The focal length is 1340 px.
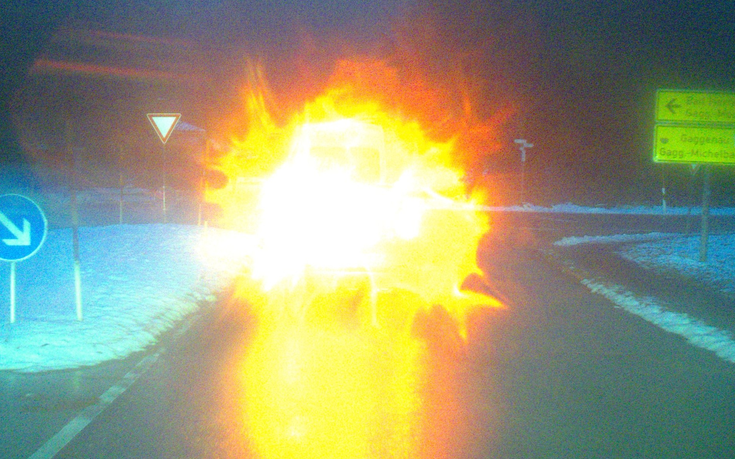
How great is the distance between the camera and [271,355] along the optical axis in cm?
1213

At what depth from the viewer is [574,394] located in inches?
406

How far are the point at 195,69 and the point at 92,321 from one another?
21.3m

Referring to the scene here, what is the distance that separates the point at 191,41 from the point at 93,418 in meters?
25.0

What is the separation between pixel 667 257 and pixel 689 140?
87.7 inches

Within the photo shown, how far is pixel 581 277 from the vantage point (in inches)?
862

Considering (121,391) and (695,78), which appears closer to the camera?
(121,391)

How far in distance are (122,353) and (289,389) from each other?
6.89ft

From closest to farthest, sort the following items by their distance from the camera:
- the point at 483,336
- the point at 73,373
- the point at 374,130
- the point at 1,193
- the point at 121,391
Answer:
the point at 121,391, the point at 73,373, the point at 1,193, the point at 483,336, the point at 374,130

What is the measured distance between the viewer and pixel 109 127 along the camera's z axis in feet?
108

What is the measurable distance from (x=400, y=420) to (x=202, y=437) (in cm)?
143

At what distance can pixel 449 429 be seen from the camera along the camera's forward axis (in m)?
8.59

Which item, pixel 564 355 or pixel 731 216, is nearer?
pixel 564 355

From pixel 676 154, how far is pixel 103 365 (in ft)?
50.8

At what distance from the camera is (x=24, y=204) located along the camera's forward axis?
38.6 ft

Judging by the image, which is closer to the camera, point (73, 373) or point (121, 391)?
point (121, 391)

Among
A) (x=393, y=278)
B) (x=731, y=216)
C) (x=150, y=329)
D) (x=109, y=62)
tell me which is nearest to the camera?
(x=150, y=329)

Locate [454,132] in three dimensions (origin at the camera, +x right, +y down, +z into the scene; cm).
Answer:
(446, -494, 6849)

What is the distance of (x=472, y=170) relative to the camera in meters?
69.5

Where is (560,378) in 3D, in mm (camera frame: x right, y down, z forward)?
(1588, 1218, 11034)

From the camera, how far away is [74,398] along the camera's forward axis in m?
9.50

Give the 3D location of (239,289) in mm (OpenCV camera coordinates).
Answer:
(-1741, 818, 18226)

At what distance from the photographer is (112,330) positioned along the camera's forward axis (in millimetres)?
12119
